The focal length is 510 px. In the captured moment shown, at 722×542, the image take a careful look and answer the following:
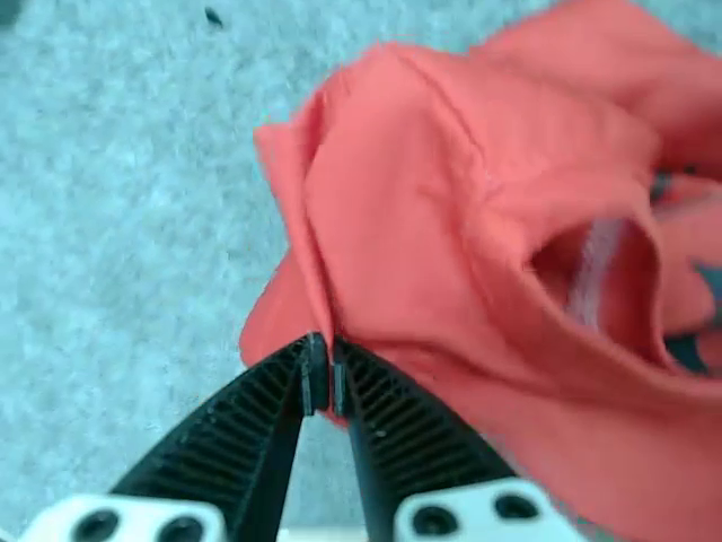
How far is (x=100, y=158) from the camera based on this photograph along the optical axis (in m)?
0.205

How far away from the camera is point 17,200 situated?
21.1 centimetres

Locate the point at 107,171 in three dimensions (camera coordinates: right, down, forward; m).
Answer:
(-0.096, -0.037, 0.206)

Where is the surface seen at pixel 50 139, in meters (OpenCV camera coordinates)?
(-0.118, -0.050, 0.206)

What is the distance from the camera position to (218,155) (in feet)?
0.672

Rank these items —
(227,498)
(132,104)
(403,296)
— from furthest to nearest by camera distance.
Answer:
(132,104)
(403,296)
(227,498)

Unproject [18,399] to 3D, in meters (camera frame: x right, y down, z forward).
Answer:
(-0.146, 0.060, 0.230)

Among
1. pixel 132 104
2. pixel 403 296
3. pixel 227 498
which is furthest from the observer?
pixel 132 104

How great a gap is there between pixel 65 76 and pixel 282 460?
7.09 inches

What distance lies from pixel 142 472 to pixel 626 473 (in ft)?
0.474

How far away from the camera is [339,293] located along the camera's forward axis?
0.486ft

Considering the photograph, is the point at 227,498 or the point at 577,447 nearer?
the point at 227,498

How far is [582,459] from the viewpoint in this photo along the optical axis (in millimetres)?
159

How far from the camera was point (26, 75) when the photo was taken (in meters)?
0.205

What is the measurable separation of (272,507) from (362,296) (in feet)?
0.219

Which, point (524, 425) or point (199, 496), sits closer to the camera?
point (199, 496)

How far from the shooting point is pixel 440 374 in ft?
0.514

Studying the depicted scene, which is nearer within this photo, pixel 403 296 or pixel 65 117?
pixel 403 296

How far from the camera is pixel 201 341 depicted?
22.0cm

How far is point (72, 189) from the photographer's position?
20.8cm

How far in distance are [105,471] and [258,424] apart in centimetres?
17.7

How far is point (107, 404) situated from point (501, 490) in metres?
0.202
